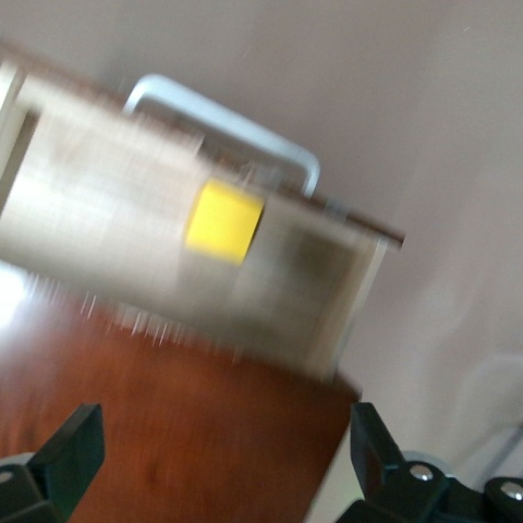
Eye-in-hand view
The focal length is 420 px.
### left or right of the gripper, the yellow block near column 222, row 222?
Left

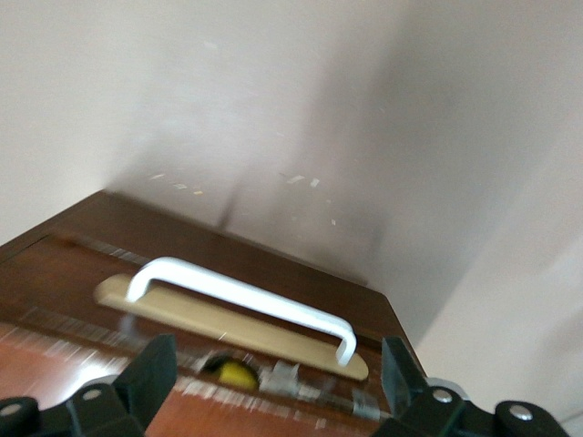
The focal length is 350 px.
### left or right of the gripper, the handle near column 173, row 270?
Left

